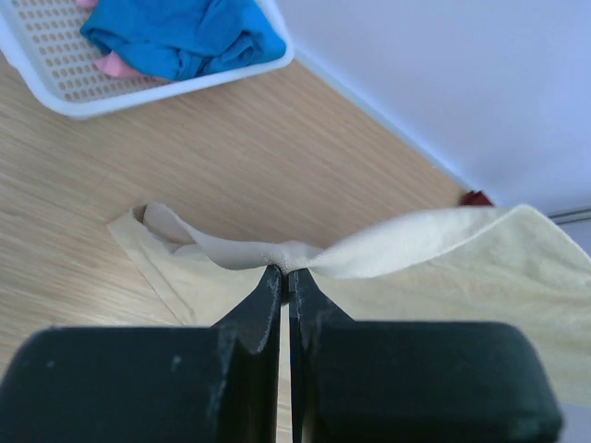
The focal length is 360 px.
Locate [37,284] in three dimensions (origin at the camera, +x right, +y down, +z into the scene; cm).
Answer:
(-28.7, 6.8, 39.8)

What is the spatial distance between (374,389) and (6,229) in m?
0.486

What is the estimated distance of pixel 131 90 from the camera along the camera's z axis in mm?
491

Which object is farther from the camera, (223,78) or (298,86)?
(298,86)

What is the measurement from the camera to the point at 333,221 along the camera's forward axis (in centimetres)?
64.3

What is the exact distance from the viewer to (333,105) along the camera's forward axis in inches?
27.72

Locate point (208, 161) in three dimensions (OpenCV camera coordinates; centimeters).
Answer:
(-13.1, -9.1, 53.8)

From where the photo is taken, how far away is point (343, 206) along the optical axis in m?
0.663

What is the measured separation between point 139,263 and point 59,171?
5.71 inches

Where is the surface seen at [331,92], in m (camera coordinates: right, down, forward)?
(0.070, -0.256, 0.708)

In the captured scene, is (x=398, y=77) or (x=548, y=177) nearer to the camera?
(x=398, y=77)

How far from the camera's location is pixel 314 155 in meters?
0.650

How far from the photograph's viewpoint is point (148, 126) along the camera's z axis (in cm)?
49.9

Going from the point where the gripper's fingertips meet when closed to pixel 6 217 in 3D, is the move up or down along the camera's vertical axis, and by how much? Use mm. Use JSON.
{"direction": "up", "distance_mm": 25}

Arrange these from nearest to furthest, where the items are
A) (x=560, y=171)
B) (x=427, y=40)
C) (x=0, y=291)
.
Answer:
(x=0, y=291) → (x=427, y=40) → (x=560, y=171)

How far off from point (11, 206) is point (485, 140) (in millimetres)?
832

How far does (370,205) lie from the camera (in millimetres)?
701

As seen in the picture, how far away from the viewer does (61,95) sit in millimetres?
444

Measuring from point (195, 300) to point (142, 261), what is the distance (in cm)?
8.3

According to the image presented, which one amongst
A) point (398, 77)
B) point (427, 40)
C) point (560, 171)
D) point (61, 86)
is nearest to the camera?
point (61, 86)

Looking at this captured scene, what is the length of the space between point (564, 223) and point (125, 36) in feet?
3.466

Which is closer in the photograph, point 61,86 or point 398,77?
point 61,86

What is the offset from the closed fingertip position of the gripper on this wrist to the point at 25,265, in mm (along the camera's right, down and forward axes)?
(-295, 28, 246)

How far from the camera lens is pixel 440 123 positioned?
765 mm

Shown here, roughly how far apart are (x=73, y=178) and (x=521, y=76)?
71.5 cm

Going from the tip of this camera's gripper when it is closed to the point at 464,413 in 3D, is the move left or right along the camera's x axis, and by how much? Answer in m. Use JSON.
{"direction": "right", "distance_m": 0.017}

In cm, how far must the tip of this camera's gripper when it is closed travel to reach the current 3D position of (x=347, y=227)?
51.7
